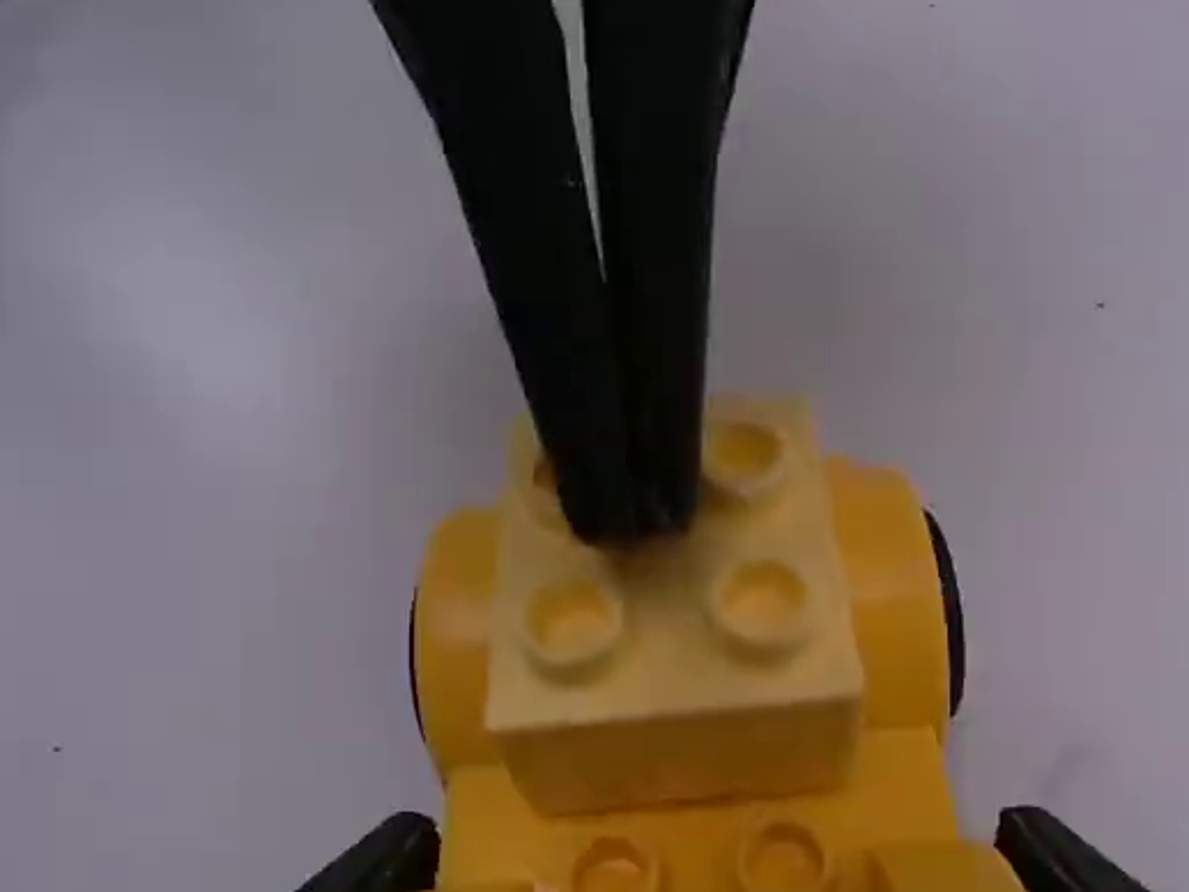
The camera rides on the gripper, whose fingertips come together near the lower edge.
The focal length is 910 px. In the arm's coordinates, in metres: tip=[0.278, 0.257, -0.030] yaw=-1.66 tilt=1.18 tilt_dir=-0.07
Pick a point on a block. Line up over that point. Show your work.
Block: pixel (684, 670)
Where the gripper would land: (727, 863)
Error right in the picture ≈ -0.002 m
Error up in the picture ≈ 0.007 m
Picture right, in the arm's axes = (cos(yaw), sin(yaw)) = (cos(-1.66), sin(-1.66)) = (-0.089, -0.996)
Picture up, in the arm's axes = (-sin(yaw), cos(yaw)) = (0.996, -0.089)
Move = error right * picture right + error up * picture up = -0.002 * (-0.089, -0.996) + 0.007 * (0.996, -0.089) = (0.007, 0.001) m
New position = tip + move = (0.278, 0.257) + (0.007, 0.001) = (0.285, 0.258) m
Length of the move = sqrt(0.007^2 + 0.001^2) = 0.007 m
Lined up before the move (within 0.02 m)? 0.007 < 0.02, so yes
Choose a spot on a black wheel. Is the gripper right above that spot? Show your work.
Black wheel: pixel (960, 677)
Where the gripper would land: (727, 863)
Error right in the picture ≈ 0.028 m
Error up in the picture ≈ 0.022 m
Picture right, in the arm's axes = (cos(yaw), sin(yaw)) = (cos(-1.66), sin(-1.66)) = (-0.089, -0.996)
Picture up, in the arm's axes = (-sin(yaw), cos(yaw)) = (0.996, -0.089)
Move = error right * picture right + error up * picture up = 0.028 * (-0.089, -0.996) + 0.022 * (0.996, -0.089) = (0.019, -0.030) m
New position = tip + move = (0.278, 0.257) + (0.019, -0.030) = (0.297, 0.227) m
Length of the move = sqrt(0.019^2 + (-0.030)^2) = 0.036 m
Lined up (within 0.02 m)? 0.036 >= 0.02, so no
